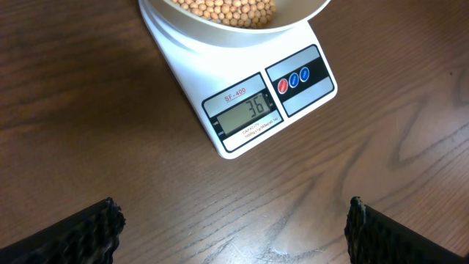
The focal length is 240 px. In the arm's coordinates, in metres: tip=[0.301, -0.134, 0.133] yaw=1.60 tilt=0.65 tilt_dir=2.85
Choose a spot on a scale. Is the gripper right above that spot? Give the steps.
Scale: at (254, 86)
Spot straight below the gripper: (201, 188)
Error right in the picture ≈ 0.046 m
Error up in the picture ≈ 0.098 m
Picture right, in the arm's axes = (cos(yaw), sin(yaw)) = (cos(1.60), sin(1.60)) = (-0.029, 1.000)
Picture up, in the arm's axes = (-sin(yaw), cos(yaw)) = (-1.000, -0.029)
Move = error right * picture right + error up * picture up = 0.046 * (-0.029, 1.000) + 0.098 * (-1.000, -0.029) = (-0.099, 0.043) m
Goal = tip + move = (0.301, -0.134) + (-0.099, 0.043) = (0.202, -0.091) m
Distance to move = sqrt((-0.099)^2 + 0.043^2) = 0.108 m
Lined up (within 0.02 m)? 0.108 >= 0.02, so no
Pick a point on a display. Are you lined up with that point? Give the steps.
Display: at (253, 108)
Spot straight below the gripper: (201, 188)
Error right in the picture ≈ 0.045 m
Error up in the picture ≈ 0.076 m
Picture right, in the arm's axes = (cos(yaw), sin(yaw)) = (cos(1.60), sin(1.60)) = (-0.029, 1.000)
Picture up, in the arm's axes = (-sin(yaw), cos(yaw)) = (-1.000, -0.029)
Move = error right * picture right + error up * picture up = 0.045 * (-0.029, 1.000) + 0.076 * (-1.000, -0.029) = (-0.077, 0.043) m
Goal = tip + move = (0.301, -0.134) + (-0.077, 0.043) = (0.224, -0.091) m
Distance to move = sqrt((-0.077)^2 + 0.043^2) = 0.088 m
Lined up (within 0.02 m)? 0.088 >= 0.02, so no
